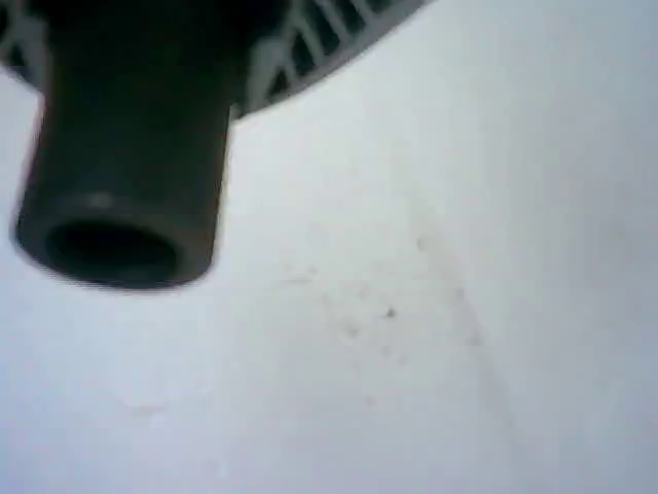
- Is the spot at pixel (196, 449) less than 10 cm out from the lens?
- No
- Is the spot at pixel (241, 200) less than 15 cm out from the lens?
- No
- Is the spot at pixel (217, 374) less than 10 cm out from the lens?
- No
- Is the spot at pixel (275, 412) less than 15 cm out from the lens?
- No
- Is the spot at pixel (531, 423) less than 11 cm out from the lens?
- No
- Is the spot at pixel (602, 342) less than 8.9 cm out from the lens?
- No
